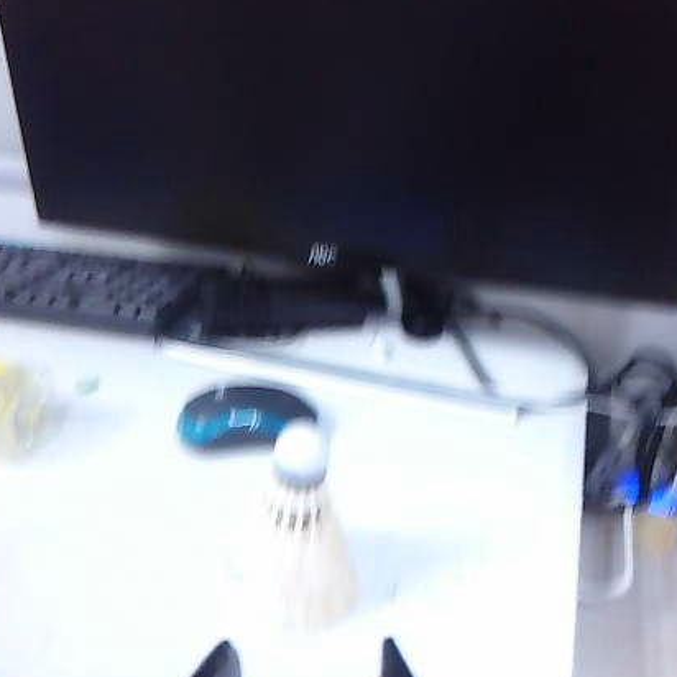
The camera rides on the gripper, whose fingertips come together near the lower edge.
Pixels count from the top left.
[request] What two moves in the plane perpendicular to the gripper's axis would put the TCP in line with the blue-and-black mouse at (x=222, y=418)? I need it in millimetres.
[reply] 106 left, 214 down
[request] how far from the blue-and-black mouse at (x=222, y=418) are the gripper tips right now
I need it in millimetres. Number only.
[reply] 416
